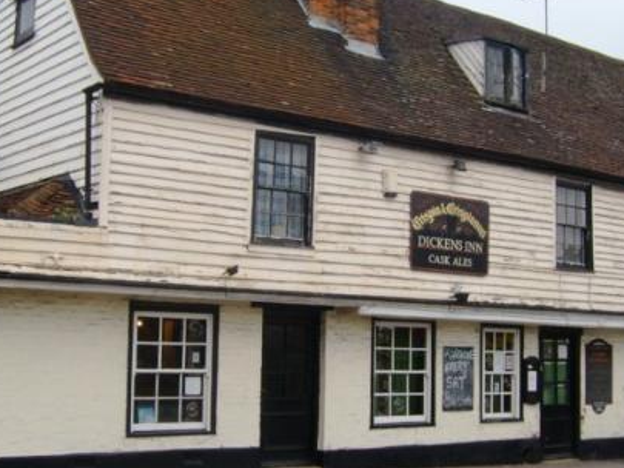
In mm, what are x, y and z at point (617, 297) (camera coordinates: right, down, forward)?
(5926, 1242, 20652)

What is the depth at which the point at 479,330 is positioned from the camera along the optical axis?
60.9 ft

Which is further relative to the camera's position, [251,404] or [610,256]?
[610,256]

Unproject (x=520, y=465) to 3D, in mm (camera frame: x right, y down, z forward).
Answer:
(3653, 4072, 18716)

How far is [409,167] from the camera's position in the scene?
1751cm

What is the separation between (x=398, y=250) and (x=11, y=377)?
6.55 metres

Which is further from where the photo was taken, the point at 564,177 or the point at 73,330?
the point at 564,177

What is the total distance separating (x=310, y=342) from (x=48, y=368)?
4.36 meters

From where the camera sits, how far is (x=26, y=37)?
55.7 feet

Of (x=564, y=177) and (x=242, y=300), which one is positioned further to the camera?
(x=564, y=177)

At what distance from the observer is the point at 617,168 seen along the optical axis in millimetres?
20926

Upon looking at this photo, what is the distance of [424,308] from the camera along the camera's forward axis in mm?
17164

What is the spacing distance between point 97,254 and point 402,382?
592 centimetres

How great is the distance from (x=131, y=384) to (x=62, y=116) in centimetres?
408

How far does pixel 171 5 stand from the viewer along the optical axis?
1676cm

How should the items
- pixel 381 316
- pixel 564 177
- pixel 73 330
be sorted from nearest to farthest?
pixel 73 330 < pixel 381 316 < pixel 564 177

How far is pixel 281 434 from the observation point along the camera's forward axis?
53.1 ft

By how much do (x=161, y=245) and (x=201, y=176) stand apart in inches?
47.1

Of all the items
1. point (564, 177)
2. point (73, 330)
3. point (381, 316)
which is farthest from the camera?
point (564, 177)

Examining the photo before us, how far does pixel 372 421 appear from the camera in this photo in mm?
16845

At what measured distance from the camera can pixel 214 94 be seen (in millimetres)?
15124

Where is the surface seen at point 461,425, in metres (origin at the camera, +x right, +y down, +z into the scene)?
(2.54, 3.26, 18.10)

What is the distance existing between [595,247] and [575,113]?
3294mm
